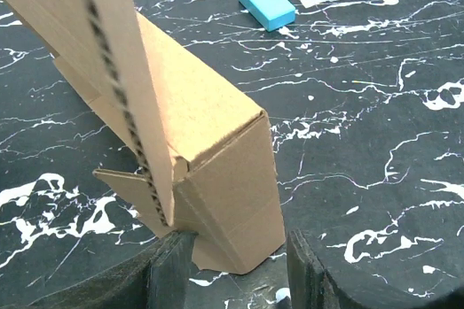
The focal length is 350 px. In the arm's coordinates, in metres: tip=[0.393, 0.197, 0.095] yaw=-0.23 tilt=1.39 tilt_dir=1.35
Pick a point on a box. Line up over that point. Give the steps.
Box: pixel (202, 142)
Where the gripper would land: (236, 237)
Error right in the image ≈ -0.006 m
Error up in the image ≈ 0.003 m
Image right, in the arm's axes = (cos(yaw), sin(yaw)) = (cos(-0.23), sin(-0.23)) = (0.974, -0.228)
Image up, in the arm's axes = (-sin(yaw), cos(yaw)) = (0.228, 0.974)
Move = error right * image right + error up * image up = -0.006 * (0.974, -0.228) + 0.003 * (0.228, 0.974) = (-0.005, 0.004) m
Target = tip + move = (0.393, 0.197) + (-0.005, 0.004) = (0.388, 0.201) m
Distance to move = sqrt((-0.005)^2 + 0.004^2) = 0.006 m
Lined up before moving (within 0.02 m)? 0.006 < 0.02, so yes
